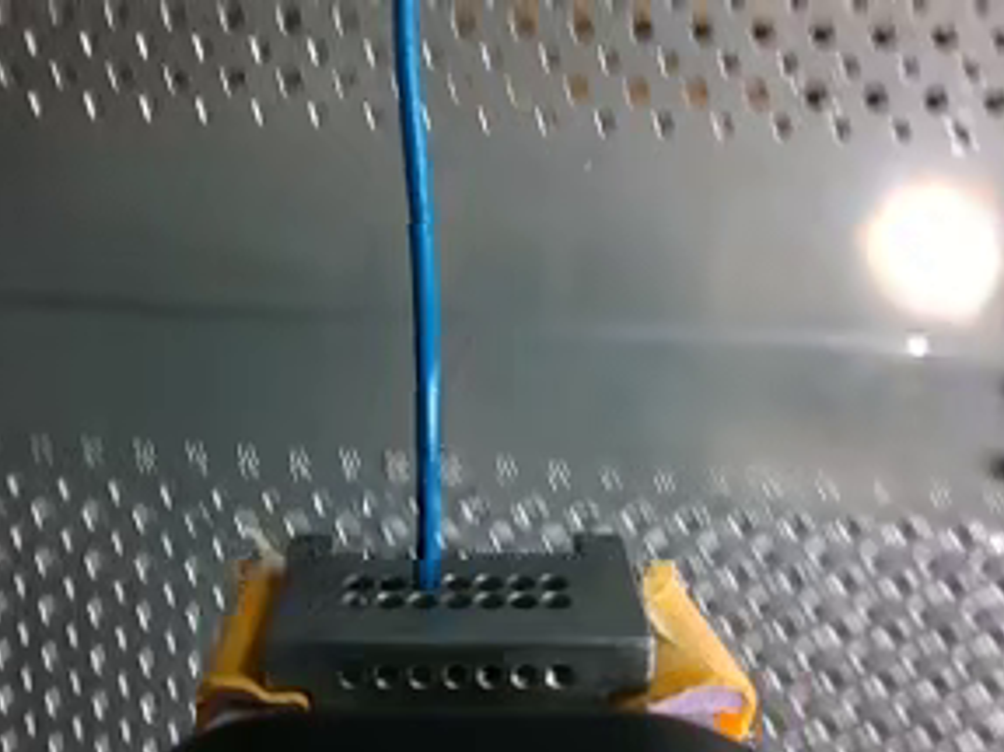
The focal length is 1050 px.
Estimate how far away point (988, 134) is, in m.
0.359
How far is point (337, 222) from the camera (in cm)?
38.0
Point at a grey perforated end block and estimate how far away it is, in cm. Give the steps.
Position in the image: (529, 631)
Edge pixels: (271, 620), (645, 620)
Apparent span = 645 - 271 = 374 px
Physical span ≈ 3.9 cm
Distance from the camera = focal length * physical span / apparent span = 1050 * 3.9 / 374 = 10.9 cm
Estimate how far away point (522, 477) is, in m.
0.400
